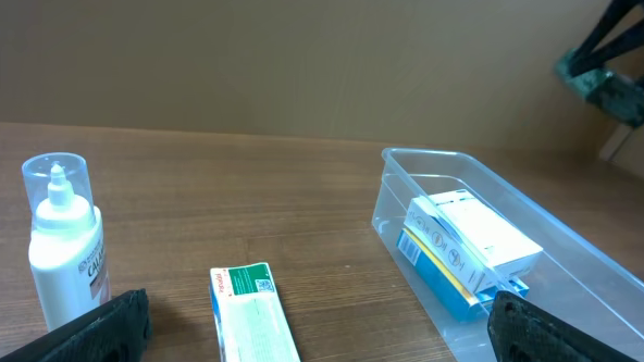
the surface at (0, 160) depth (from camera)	415 mm
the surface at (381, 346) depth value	294 mm
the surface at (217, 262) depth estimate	341 mm
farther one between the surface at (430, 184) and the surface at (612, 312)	the surface at (430, 184)
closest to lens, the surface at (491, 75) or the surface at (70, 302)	the surface at (70, 302)
